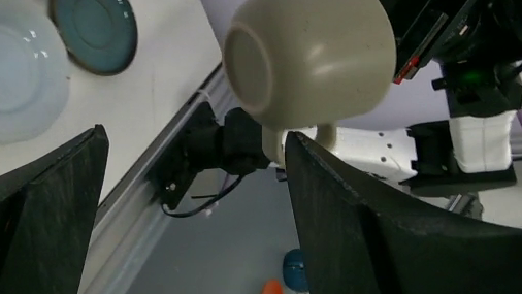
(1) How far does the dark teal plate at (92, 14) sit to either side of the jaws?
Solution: Best guess: 14.7 cm to the left.
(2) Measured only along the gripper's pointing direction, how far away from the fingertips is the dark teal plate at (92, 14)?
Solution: It's 30.9 cm.
